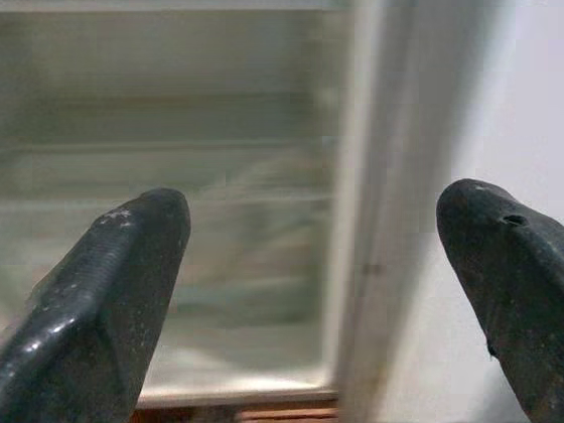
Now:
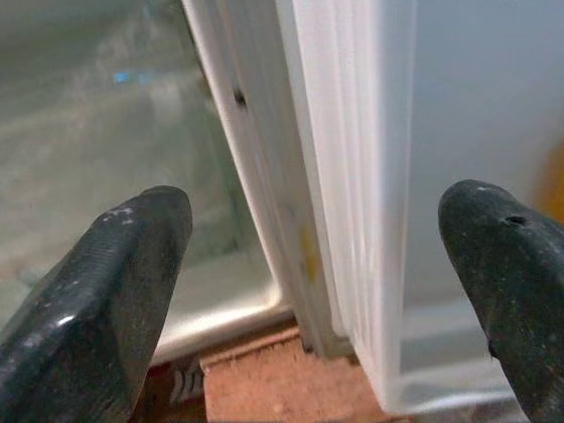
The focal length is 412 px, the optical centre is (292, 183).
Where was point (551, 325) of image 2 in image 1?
on the gripper
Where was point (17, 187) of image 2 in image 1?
hidden
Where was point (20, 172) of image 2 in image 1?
hidden
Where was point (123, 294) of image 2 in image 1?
on the gripper
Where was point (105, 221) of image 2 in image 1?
on the gripper
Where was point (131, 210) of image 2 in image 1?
on the gripper
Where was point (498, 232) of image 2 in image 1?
on the gripper
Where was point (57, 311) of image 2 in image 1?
on the gripper
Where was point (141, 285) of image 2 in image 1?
on the gripper
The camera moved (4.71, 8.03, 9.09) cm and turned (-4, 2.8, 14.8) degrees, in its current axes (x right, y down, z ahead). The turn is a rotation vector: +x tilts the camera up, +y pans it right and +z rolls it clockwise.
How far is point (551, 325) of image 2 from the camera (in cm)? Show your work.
In image 1: it moves with the camera, so can't triangulate
Depth by eye ≈ 6.3 cm
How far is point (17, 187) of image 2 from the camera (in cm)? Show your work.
In image 1: hidden, so can't triangulate
Depth by eye ≈ 33.2 cm
